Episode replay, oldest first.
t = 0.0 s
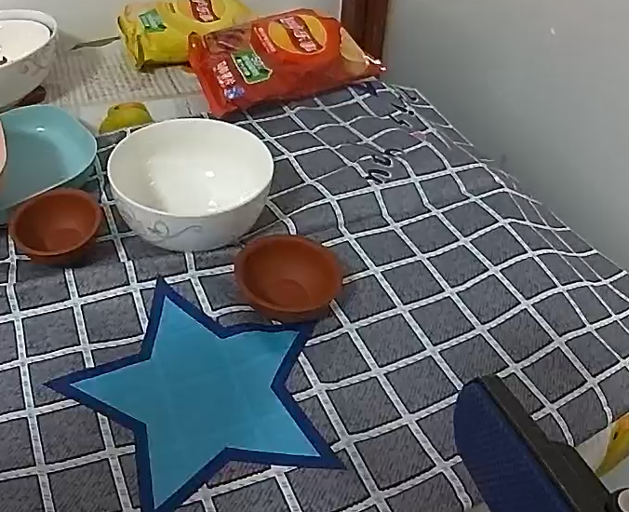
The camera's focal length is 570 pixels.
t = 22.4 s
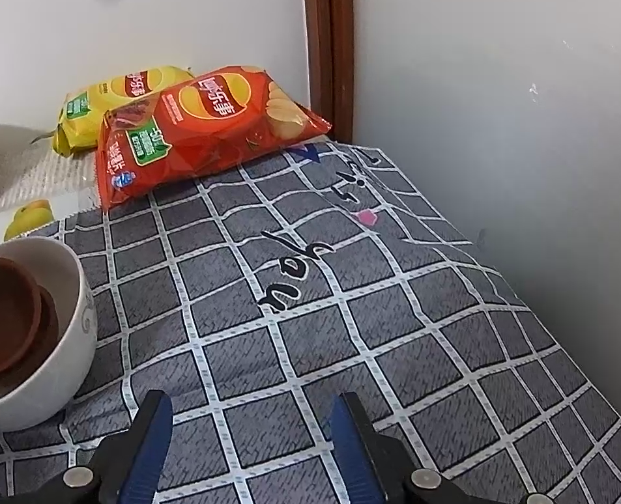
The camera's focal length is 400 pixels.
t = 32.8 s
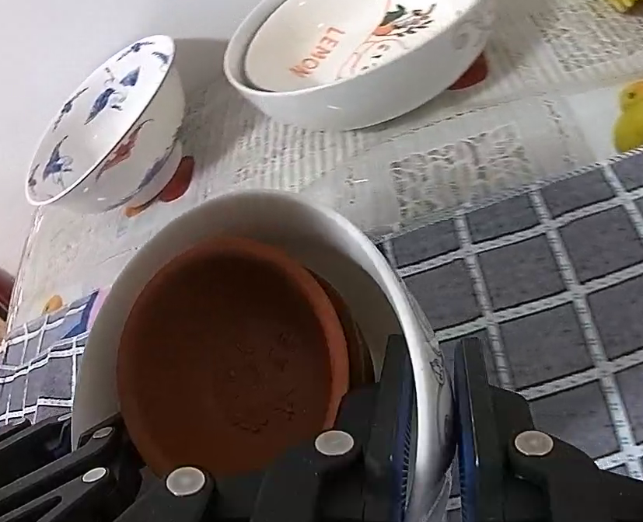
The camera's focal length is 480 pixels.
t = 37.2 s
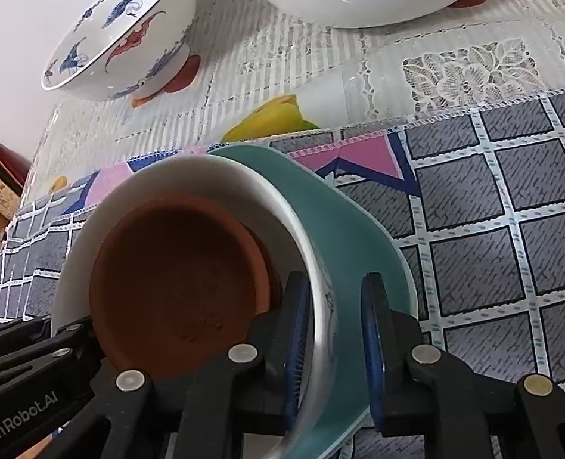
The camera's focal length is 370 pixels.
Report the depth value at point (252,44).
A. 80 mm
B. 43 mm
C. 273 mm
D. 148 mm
C
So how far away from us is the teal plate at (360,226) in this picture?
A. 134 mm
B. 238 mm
A
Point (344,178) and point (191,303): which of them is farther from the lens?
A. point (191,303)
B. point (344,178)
B
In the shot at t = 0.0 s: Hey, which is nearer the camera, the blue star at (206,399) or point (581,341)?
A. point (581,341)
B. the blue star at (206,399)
B
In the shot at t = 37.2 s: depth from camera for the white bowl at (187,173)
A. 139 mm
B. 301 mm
A
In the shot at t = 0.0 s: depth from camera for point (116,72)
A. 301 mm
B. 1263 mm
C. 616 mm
C
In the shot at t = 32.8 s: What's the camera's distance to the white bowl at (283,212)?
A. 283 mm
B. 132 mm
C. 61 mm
B
